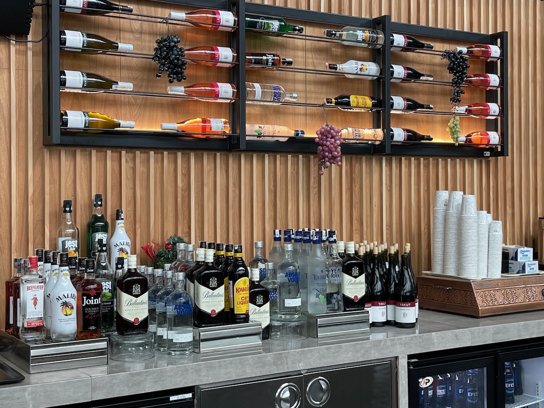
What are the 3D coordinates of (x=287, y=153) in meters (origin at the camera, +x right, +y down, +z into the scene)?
(0.08, -0.26, 3.49)

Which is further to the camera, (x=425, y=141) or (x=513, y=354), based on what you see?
(x=425, y=141)

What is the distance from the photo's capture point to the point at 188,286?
265cm

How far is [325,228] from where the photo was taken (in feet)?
11.8

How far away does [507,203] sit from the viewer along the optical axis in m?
4.23

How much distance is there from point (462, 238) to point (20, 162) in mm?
2109

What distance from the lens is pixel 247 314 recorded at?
8.74ft

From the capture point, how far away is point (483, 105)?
13.0 ft

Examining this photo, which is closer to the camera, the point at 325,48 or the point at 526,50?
the point at 325,48

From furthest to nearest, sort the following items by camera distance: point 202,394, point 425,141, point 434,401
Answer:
point 425,141, point 434,401, point 202,394

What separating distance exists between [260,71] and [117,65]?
73 centimetres

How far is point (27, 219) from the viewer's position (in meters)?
2.85

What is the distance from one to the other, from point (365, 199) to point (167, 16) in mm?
1433

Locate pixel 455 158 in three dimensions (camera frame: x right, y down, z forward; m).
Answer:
(1.09, -0.27, 4.05)

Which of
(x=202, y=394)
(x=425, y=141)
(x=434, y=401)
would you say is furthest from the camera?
(x=425, y=141)

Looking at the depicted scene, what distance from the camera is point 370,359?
2.84 metres

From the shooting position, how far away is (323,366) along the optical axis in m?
2.73

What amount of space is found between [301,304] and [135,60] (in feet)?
4.39

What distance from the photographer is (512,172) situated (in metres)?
4.26

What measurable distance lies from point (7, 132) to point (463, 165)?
8.44 ft

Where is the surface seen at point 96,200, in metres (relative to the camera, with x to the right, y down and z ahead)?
(-0.74, -0.01, 2.88)

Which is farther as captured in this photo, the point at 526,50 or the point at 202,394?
the point at 526,50

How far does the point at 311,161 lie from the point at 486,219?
933 millimetres
